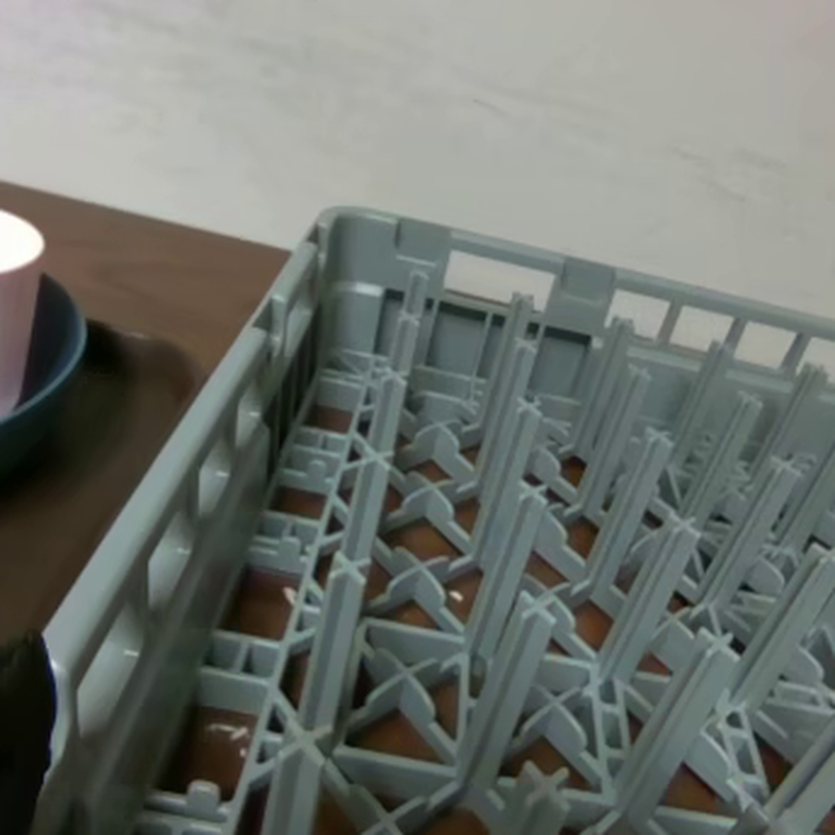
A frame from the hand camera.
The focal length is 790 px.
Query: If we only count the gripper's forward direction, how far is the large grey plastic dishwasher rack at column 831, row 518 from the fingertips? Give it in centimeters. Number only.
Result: 28.2
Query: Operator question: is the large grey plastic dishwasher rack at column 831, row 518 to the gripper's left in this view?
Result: No
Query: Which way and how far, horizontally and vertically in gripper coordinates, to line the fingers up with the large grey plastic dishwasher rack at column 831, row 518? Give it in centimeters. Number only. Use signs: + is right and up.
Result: [19.1, -15.7]
